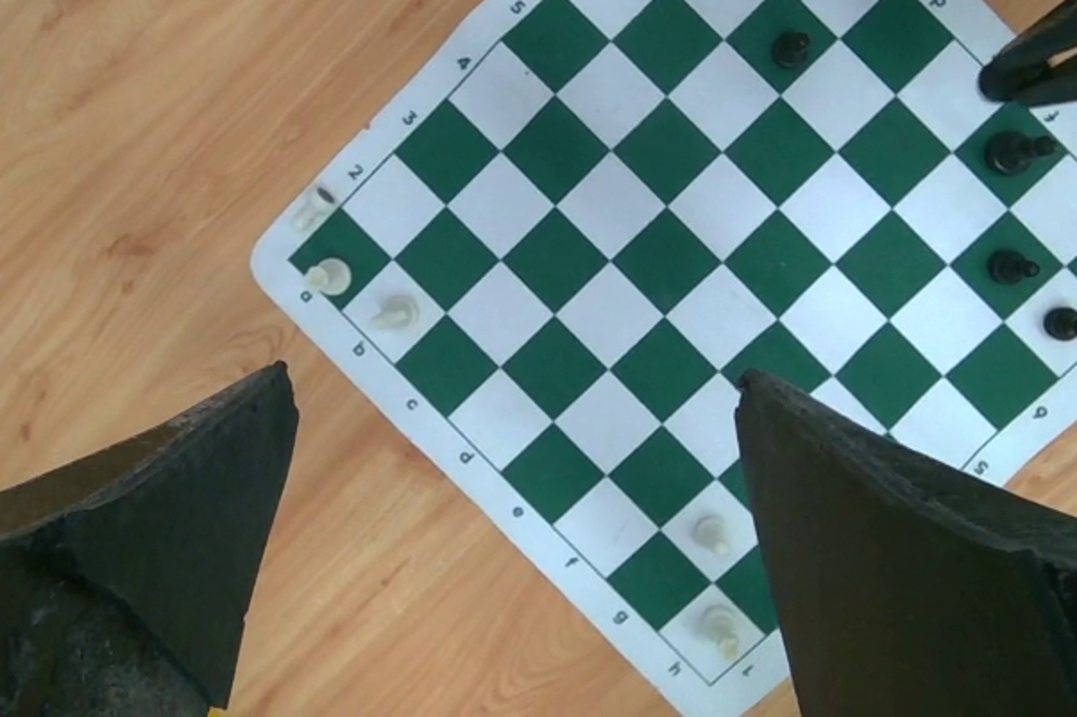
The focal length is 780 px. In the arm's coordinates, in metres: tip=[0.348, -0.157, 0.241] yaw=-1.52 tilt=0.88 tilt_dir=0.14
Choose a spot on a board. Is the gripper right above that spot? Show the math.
Board: pixel (657, 215)
Where the gripper would land: (567, 326)
Gap right in the image ≈ 0.042 m
Gap up in the image ≈ 0.053 m
Image right, in the arm's axes = (cos(yaw), sin(yaw)) = (cos(-1.52), sin(-1.52)) = (0.051, -0.999)
Image up, in the arm's axes = (-sin(yaw), cos(yaw)) = (0.999, 0.051)
Move = gap right * image right + gap up * image up = 0.042 * (0.051, -0.999) + 0.053 * (0.999, 0.051) = (0.055, -0.039) m
Target = tip + move = (0.348, -0.157) + (0.055, -0.039) = (0.403, -0.196) m
Length of the move = sqrt(0.055^2 + (-0.039)^2) = 0.067 m
Lined up (within 0.02 m)? 0.067 >= 0.02, so no
